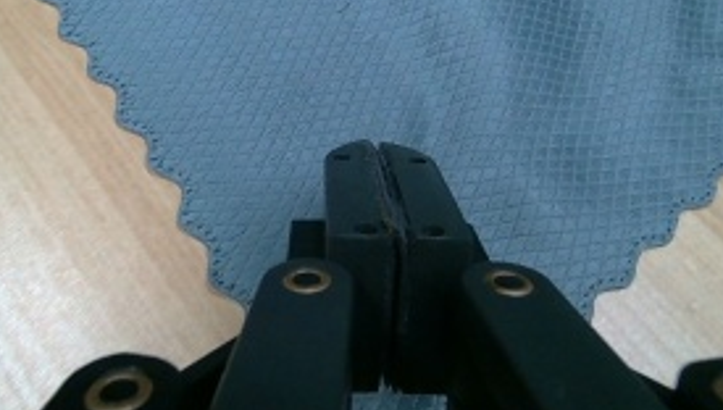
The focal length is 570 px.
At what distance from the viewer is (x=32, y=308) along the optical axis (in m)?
0.101

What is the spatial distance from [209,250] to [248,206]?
0.038ft

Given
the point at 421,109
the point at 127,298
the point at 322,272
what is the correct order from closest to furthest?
the point at 322,272, the point at 127,298, the point at 421,109

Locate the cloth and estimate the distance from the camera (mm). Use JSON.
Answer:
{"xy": [429, 3], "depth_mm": 137}

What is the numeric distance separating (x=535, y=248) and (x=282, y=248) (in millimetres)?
50

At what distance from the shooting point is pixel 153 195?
11.1 centimetres

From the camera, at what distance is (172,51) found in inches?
4.89

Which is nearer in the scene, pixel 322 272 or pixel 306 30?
pixel 322 272

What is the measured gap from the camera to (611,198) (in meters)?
0.122

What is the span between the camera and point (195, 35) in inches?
4.98

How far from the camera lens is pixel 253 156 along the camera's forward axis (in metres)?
0.117

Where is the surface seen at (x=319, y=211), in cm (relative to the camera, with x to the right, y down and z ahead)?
(-0.8, 0.1, 11.2)

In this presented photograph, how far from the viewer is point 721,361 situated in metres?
0.063

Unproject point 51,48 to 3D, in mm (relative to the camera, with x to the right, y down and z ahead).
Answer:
(-69, -35, 121)

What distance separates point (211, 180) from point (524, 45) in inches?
3.10

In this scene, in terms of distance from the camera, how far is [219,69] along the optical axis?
0.124 metres

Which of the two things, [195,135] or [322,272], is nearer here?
[322,272]

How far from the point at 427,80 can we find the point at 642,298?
0.062 metres
